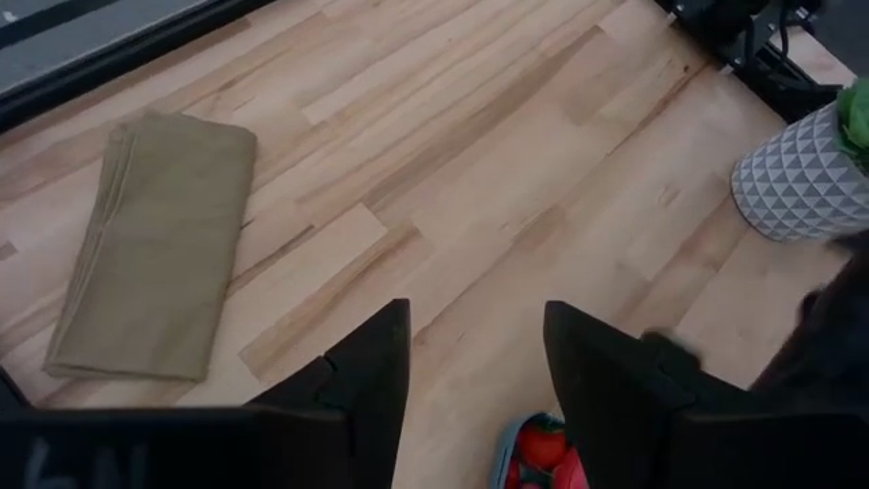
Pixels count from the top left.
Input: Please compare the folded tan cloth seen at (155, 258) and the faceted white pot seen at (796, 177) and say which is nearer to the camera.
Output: That would be the folded tan cloth.
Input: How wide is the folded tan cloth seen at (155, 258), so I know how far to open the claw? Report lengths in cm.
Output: 12.3 cm or so.
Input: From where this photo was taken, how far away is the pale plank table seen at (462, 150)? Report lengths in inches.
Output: Roughly 19.3 in from the viewpoint.
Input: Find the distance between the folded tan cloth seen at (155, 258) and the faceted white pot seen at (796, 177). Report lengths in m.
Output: It comes to 0.635 m.
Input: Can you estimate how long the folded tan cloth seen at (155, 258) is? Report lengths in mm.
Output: 238 mm, roughly.
